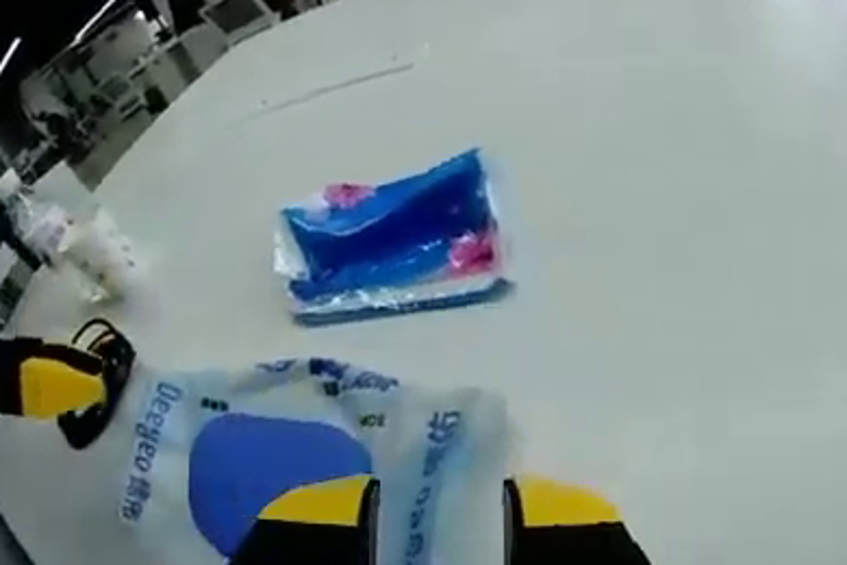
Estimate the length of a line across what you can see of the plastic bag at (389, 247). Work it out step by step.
Physical span ≈ 13.0 cm
Opposite edges: (280, 275), (499, 220)
Span in the image = sqrt((499 - 280)^2 + (275 - 220)^2) = 226 px
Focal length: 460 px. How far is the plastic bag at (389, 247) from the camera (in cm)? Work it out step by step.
Distance from the camera = focal length * physical span / span in the image = 460 * 13.0 / 226 = 26.5 cm
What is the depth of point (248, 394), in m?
0.23
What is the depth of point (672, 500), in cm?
13.5
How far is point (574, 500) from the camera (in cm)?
8.9
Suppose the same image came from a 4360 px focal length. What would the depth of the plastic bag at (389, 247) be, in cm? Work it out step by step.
Distance from the camera = focal length * physical span / span in the image = 4360 * 13.0 / 226 = 250.8 cm
